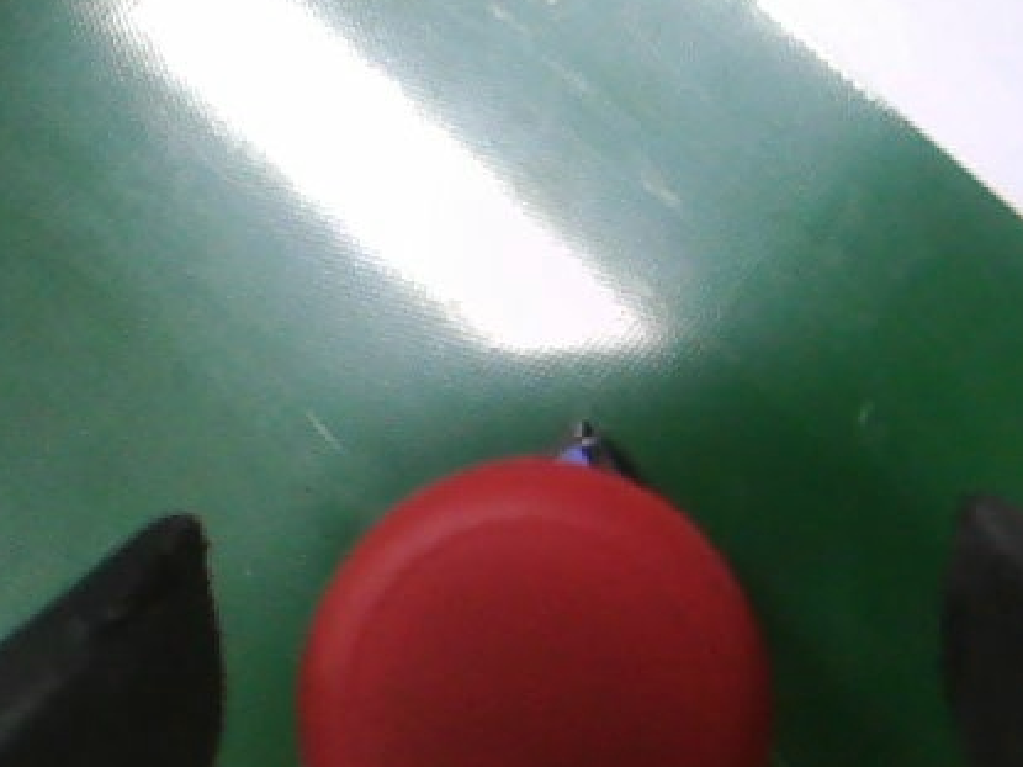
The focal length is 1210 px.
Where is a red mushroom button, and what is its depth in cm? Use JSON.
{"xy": [533, 664], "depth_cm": 10.9}
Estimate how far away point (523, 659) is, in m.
0.109
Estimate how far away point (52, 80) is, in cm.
17.8
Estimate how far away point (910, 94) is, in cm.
24.9
